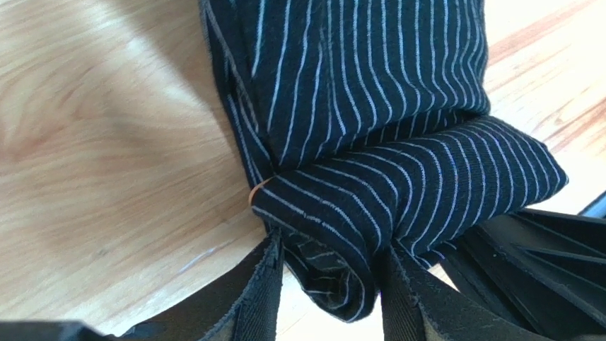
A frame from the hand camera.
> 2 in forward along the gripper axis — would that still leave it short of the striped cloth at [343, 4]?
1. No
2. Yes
1.
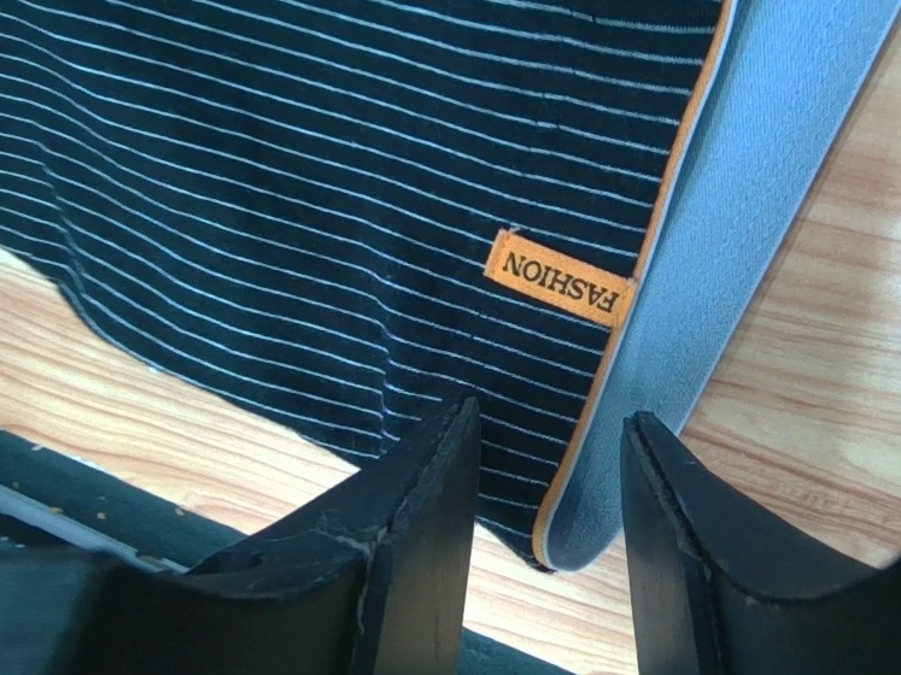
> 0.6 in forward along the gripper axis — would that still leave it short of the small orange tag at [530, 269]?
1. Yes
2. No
1.
